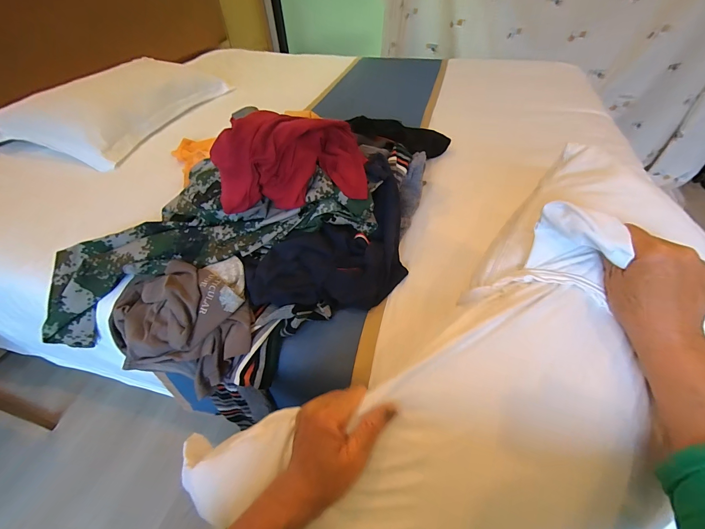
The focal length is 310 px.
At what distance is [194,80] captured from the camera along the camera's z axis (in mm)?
1235

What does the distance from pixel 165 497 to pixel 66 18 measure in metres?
1.555

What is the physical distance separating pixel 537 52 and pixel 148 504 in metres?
2.469

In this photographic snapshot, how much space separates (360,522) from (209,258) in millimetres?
486

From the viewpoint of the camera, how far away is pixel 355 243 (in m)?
0.599

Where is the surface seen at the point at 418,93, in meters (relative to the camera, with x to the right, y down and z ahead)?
(0.316, -0.815, 1.492)

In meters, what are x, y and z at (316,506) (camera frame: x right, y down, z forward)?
(-0.033, 0.225, 0.291)

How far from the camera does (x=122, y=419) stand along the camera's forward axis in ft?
3.364

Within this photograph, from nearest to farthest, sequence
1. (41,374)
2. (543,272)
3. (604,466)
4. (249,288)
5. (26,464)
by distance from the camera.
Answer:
(604,466) < (543,272) < (249,288) < (26,464) < (41,374)

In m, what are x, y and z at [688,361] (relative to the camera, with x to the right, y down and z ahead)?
(0.285, 0.083, 0.265)

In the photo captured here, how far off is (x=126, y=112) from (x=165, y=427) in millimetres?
1018

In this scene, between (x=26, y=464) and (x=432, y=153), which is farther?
(x=26, y=464)

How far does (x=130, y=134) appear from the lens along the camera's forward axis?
41.72 inches

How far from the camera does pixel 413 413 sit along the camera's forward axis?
0.297 meters

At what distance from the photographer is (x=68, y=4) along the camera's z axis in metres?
1.041

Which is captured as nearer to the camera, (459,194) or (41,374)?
(459,194)

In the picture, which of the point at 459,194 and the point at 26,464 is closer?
the point at 459,194

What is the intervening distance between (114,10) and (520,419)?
187.2 centimetres

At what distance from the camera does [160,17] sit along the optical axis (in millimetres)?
1476

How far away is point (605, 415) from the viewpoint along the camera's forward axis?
288 mm

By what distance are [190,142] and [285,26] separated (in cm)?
189.2

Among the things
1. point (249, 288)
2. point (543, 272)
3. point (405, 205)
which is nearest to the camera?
point (543, 272)

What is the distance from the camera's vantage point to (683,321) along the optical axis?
0.925 feet
